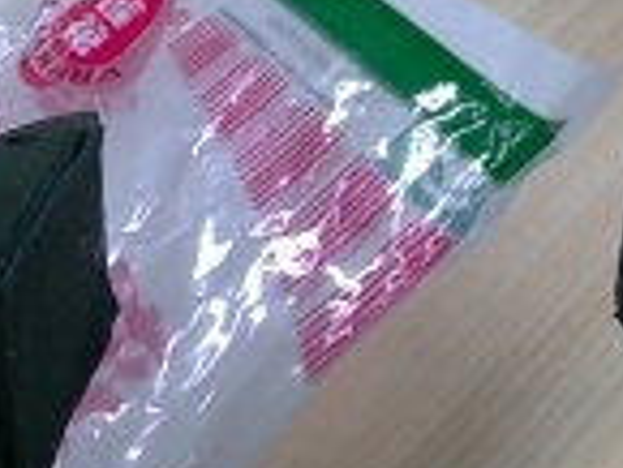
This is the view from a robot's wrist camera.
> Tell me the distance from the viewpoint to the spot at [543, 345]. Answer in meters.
approximately 0.166m
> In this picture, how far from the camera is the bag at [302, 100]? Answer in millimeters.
approximately 141mm
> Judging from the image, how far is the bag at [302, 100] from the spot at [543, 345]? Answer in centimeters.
approximately 6.3cm
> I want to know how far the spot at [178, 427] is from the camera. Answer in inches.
approximately 4.9in
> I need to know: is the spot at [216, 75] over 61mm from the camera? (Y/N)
Y
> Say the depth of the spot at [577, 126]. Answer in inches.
approximately 5.2in
